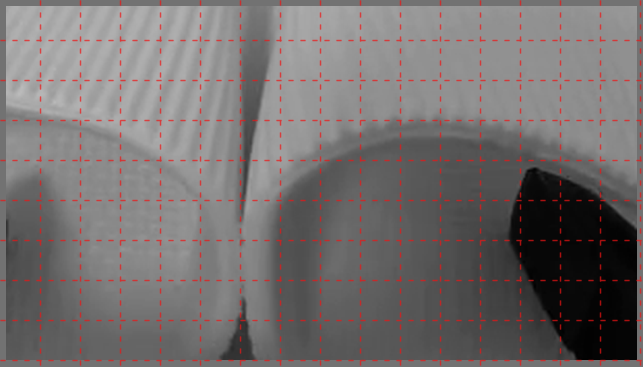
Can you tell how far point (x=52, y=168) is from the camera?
approx. 5.4 inches
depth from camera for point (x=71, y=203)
approx. 5.4 inches
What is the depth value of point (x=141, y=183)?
approx. 5.6 inches
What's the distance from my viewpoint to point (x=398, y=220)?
approx. 5.6 inches
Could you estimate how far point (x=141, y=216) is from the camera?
approx. 5.5 inches
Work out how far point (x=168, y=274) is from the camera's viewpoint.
approx. 5.3 inches
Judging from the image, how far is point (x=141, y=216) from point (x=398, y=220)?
approx. 2.1 inches
